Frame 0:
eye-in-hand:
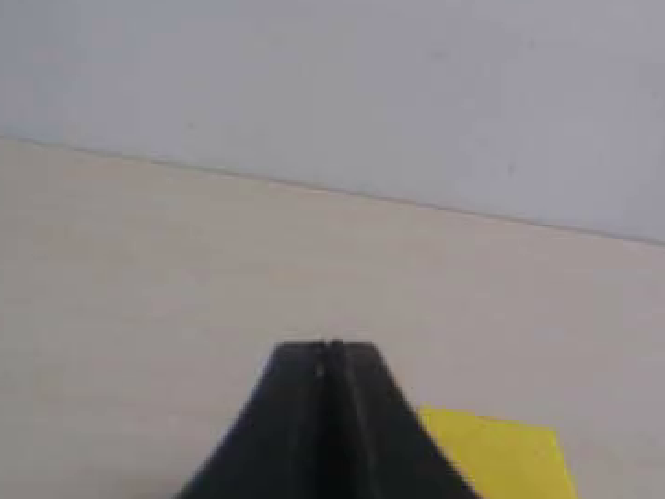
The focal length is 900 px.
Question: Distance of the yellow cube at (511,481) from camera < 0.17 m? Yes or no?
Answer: no

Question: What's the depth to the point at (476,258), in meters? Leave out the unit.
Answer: 0.669

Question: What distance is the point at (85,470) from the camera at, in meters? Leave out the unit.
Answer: 0.406

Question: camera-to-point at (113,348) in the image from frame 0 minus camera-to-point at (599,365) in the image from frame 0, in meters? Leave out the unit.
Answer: -0.091

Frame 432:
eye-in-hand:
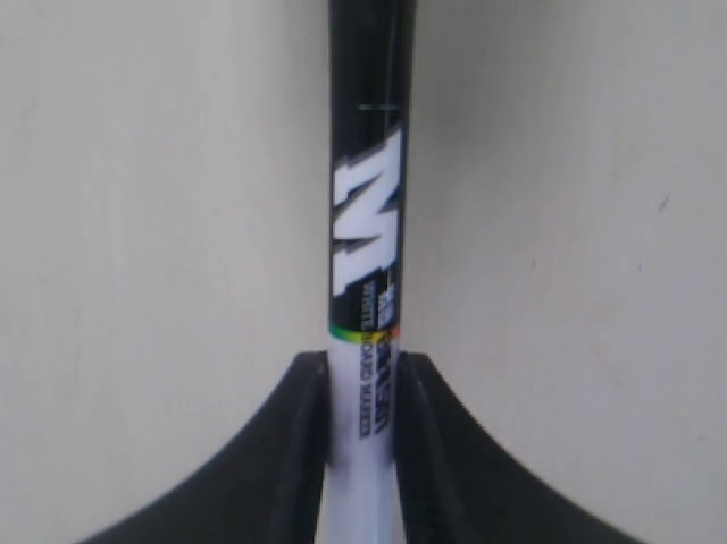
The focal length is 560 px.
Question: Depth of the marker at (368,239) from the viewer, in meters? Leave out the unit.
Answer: 0.096

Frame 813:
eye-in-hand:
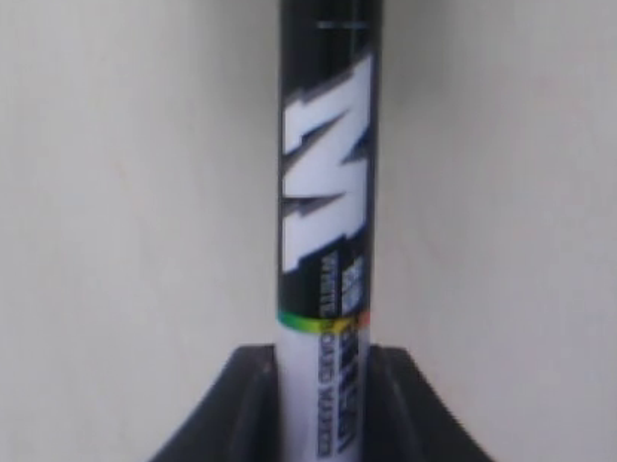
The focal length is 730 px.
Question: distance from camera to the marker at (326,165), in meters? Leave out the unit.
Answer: 0.097

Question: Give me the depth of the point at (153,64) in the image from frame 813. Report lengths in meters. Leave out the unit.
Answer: 0.162

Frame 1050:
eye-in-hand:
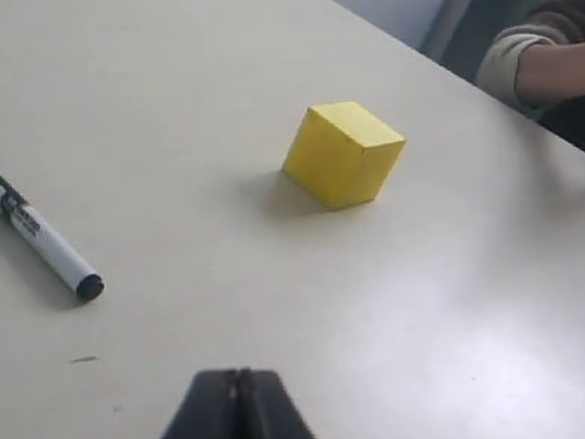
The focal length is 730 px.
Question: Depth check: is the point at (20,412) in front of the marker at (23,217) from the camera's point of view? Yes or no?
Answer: yes

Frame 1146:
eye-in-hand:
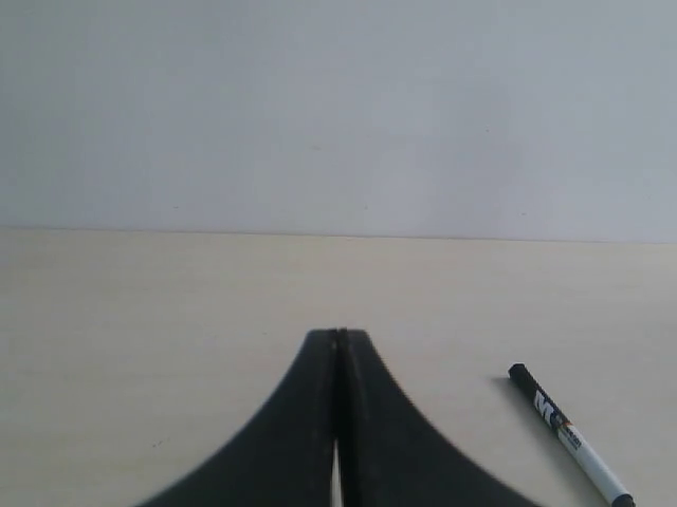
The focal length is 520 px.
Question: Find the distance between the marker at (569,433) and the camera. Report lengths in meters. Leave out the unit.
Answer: 0.407

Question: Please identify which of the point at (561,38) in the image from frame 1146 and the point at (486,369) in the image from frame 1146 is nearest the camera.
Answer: point at (486,369) in the image from frame 1146

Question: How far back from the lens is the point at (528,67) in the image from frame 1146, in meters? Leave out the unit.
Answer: 0.690

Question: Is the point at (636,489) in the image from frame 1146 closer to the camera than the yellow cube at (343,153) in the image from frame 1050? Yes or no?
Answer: yes

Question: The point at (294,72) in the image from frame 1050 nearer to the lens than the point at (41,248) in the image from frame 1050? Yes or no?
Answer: no

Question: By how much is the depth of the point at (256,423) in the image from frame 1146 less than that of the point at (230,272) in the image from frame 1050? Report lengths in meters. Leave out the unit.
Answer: 0.380

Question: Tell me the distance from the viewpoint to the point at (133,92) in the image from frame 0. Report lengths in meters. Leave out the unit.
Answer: 0.664

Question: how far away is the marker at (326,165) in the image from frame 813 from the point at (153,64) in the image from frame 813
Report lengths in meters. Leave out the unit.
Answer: 0.080

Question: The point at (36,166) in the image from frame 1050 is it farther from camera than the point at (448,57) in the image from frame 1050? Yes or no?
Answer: no

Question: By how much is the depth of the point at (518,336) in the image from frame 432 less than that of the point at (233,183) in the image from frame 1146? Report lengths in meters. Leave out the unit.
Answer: 0.513

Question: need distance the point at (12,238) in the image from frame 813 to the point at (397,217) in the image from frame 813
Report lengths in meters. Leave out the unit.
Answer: 0.089

